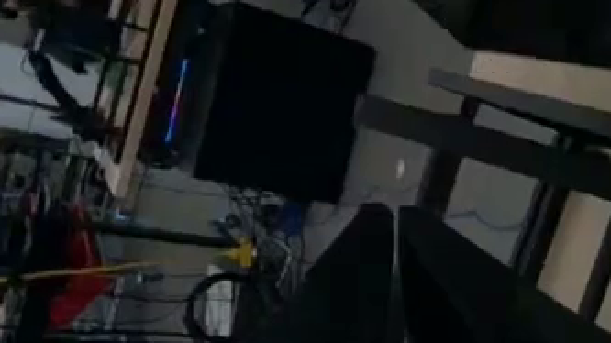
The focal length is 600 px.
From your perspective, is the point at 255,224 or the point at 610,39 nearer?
the point at 610,39

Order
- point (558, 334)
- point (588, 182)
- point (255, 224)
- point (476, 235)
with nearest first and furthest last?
1. point (558, 334)
2. point (588, 182)
3. point (476, 235)
4. point (255, 224)

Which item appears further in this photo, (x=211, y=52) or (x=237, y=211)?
(x=237, y=211)

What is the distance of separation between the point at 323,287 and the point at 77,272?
2627 mm

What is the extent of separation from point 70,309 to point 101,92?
1.08 metres

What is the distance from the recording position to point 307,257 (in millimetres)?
2332

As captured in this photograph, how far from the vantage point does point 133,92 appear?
90.11 inches

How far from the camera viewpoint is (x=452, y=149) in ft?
0.92

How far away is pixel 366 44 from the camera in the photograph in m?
2.16

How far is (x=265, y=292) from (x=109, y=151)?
0.85 meters

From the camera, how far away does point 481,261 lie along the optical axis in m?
0.08

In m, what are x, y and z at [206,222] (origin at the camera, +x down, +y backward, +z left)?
(0.254, -3.044, 0.495)

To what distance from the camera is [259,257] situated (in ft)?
8.05

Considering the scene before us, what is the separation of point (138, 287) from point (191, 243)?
0.63 meters

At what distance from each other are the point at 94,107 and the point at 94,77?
0.418ft

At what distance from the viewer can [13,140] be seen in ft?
12.58

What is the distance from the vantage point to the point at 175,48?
235.3 cm

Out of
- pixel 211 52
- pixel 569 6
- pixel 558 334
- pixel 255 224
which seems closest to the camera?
pixel 558 334

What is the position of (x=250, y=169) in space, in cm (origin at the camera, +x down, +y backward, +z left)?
(-0.9, -204.9, 18.6)

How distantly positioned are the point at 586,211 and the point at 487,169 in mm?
1132

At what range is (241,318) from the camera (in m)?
2.38

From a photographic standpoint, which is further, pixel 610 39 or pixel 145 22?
pixel 145 22

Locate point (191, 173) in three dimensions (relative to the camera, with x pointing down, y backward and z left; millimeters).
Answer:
(3, -1983, 372)
